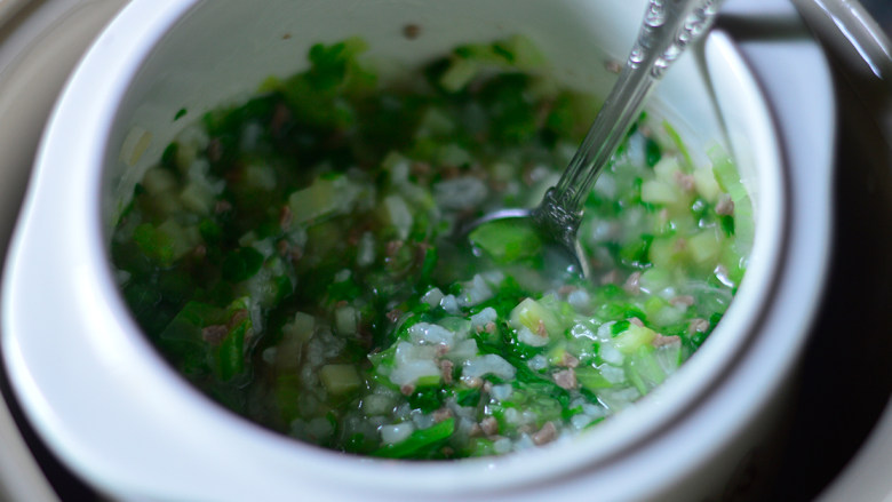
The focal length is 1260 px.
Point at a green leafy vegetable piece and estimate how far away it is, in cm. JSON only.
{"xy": [420, 441], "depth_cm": 20.9}
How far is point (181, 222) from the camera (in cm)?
22.7
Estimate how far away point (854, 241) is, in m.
0.22
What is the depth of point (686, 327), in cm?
22.0
